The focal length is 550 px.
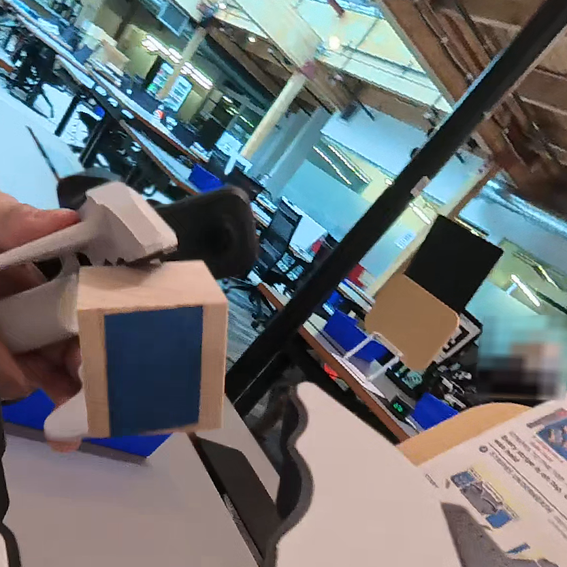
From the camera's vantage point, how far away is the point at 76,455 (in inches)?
19.26

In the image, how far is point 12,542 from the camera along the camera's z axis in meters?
0.069

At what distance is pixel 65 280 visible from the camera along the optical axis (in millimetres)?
215

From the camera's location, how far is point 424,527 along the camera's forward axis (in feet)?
0.283
